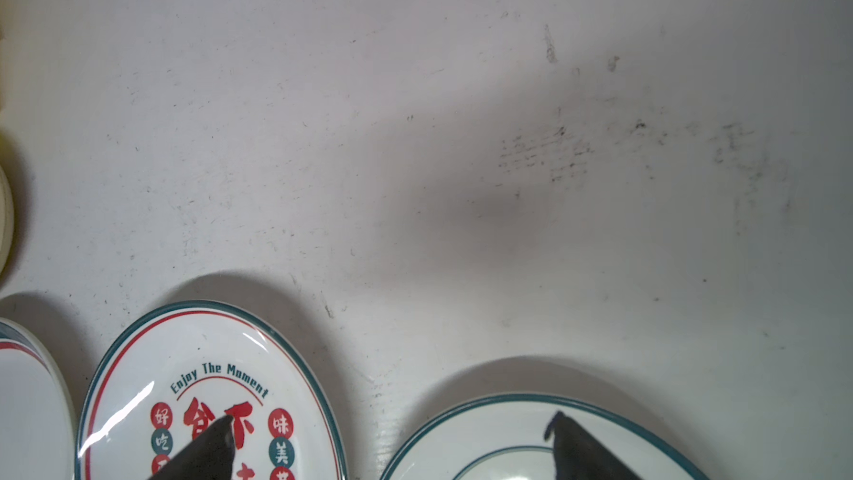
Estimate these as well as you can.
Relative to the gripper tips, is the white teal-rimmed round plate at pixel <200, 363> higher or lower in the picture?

higher

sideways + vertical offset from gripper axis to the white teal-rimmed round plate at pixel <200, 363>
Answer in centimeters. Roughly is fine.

left 13 and down 7

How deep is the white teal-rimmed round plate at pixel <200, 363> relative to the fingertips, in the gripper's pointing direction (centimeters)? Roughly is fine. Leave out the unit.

10

